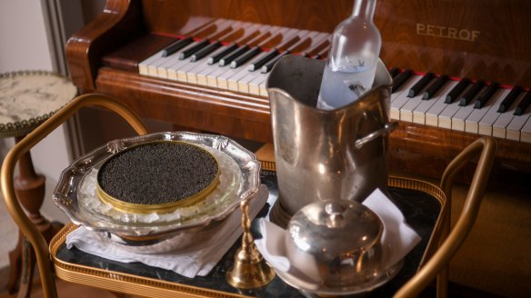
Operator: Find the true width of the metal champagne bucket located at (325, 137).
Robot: Approx. 0.6 feet
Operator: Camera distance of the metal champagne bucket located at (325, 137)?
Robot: Approx. 5.3 feet
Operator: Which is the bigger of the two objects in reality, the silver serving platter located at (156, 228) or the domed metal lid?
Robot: The silver serving platter
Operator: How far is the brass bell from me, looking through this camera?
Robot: Approx. 5.4 feet
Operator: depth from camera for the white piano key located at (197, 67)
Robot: Approx. 7.5 feet
